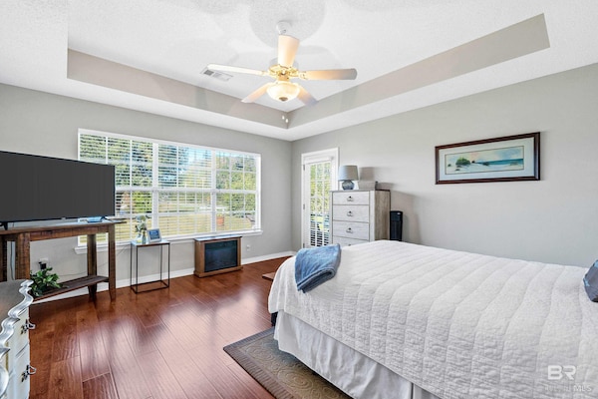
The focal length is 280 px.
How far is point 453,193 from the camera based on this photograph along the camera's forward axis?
355cm

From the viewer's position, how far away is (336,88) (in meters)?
3.89

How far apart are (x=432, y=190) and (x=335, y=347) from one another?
2.69 meters

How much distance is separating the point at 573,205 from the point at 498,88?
4.66 ft

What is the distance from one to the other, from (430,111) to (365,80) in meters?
0.96

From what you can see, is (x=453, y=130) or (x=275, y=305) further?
(x=453, y=130)

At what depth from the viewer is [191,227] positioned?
453cm

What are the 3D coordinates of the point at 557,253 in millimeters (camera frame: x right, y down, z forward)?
(2562, 538, 2845)

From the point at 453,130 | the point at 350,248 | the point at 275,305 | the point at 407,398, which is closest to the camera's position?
the point at 407,398

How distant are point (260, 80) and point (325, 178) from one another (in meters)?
2.18

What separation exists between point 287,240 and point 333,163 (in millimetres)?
1898

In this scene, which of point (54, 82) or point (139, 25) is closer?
point (139, 25)

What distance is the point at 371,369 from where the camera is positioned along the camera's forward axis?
1.61m

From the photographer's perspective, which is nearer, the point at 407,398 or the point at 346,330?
the point at 407,398

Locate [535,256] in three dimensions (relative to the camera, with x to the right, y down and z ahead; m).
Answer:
(2.45, 0.59, 2.97)

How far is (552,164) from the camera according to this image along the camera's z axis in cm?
285

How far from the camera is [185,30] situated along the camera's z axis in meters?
2.51

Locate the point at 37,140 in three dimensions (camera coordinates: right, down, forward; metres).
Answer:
(-3.00, -0.68, 3.19)

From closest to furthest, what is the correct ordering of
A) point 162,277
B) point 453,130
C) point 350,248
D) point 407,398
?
point 407,398, point 350,248, point 453,130, point 162,277

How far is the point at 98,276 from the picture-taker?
132 inches

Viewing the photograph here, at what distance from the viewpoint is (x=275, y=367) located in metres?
2.06

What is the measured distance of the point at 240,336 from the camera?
2526 mm

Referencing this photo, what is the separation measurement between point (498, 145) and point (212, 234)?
417 cm
